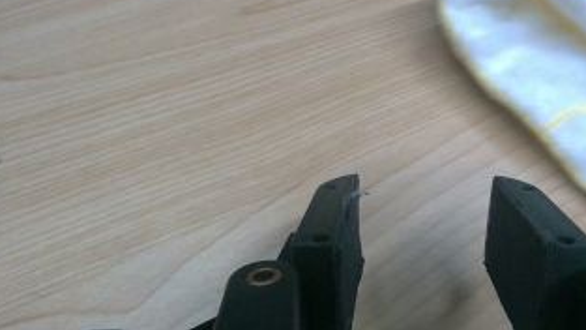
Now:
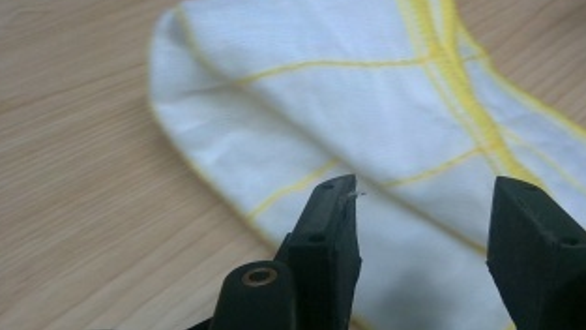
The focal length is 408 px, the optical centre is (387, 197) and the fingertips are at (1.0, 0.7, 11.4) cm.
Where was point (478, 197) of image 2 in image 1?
out of view
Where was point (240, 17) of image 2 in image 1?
out of view
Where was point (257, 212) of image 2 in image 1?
[551, 127]
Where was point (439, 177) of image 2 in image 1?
out of view
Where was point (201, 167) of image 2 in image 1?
[488, 75]
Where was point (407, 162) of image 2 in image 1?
out of view
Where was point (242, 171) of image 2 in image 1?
[533, 84]
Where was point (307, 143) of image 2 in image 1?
out of view
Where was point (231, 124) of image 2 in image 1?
[521, 37]
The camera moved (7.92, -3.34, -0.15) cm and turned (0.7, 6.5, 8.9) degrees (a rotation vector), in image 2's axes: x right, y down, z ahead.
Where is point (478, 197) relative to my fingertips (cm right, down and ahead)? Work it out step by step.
Match in image 1: out of view, so can't triangulate
Depth by eye ~ 14.5 cm
Right of the camera = (x - centre x) * depth / focal length = (478 - 387) * 14.5 / 408 = 3.2 cm
Down from the camera = (y - centre y) * depth / focal length = (197 - 197) * 14.5 / 408 = 0.0 cm
Offset = (right, down, depth) - fingertips = (3.2, 0.0, 14.5) - (1.0, 0.7, 11.4) = (2.2, -0.7, 3.1) cm
Between the fingers? no
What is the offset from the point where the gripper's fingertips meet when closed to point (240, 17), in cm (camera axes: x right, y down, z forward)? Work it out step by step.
Match in image 1: out of view, so can't triangulate
Depth by eye ~ 14.0 cm
Right of the camera = (x - centre x) * depth / focal length = (240 - 387) * 14.0 / 408 = -5.0 cm
Down from the camera = (y - centre y) * depth / focal length = (17 - 197) * 14.0 / 408 = -6.2 cm
Offset = (right, down, depth) - fingertips = (-5.0, -6.2, 14.0) - (1.0, 0.7, 11.4) = (-6.0, -6.9, 2.6) cm
Between the fingers? no
